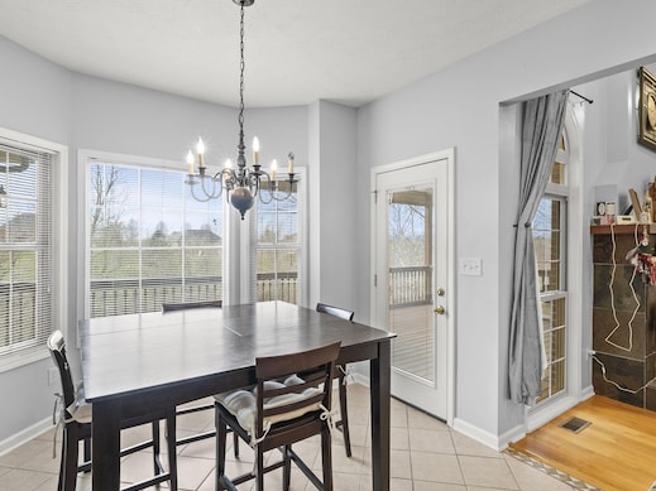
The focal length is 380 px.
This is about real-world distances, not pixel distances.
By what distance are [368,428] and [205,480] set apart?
1216mm

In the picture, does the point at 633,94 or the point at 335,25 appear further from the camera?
the point at 633,94

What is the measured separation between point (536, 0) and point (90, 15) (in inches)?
104

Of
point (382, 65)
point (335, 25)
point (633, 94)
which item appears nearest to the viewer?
point (335, 25)

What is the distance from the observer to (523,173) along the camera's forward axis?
274cm

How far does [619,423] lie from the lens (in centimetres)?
299

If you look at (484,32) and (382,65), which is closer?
(484,32)

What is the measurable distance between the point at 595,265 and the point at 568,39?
211cm

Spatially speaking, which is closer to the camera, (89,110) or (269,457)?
(269,457)

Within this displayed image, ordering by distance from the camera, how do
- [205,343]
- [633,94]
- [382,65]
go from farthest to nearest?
[633,94] > [382,65] > [205,343]

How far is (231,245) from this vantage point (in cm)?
384

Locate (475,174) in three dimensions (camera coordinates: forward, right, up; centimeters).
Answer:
(278, 108, 52)

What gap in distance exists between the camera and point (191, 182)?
2.17 meters

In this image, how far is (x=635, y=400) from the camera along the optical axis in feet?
10.6

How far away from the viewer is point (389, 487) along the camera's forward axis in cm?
220

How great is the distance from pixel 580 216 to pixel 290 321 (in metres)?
2.67

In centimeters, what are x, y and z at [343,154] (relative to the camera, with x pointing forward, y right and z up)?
(389, 16, 92)

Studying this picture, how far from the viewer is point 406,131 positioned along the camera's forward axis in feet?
11.1

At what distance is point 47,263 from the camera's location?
120 inches

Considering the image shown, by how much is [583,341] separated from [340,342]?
8.96 feet

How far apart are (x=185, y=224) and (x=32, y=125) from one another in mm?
1345

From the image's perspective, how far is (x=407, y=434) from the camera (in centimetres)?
286

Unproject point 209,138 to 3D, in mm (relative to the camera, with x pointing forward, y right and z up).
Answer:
(3787, -1167, 1057)
